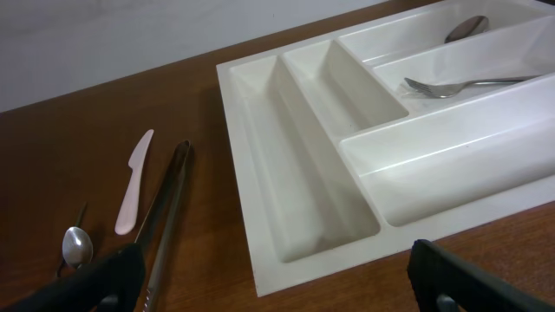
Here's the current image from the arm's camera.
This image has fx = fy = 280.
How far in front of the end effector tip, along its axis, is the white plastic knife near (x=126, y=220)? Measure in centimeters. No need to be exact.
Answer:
16 centimeters
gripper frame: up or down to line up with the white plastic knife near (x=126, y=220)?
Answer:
Down
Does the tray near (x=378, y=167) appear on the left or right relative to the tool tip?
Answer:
Right
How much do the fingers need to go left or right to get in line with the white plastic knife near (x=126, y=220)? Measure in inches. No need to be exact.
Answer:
6 inches left
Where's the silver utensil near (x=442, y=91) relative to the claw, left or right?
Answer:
Right
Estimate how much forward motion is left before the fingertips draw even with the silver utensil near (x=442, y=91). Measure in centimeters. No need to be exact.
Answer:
28 centimeters
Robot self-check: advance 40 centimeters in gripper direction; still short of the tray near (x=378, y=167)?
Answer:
No
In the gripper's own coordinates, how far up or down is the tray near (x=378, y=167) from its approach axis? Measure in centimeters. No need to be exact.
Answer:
6 centimeters down
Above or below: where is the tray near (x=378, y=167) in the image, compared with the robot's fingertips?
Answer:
Above
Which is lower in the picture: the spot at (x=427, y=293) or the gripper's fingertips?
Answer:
The spot at (x=427, y=293)
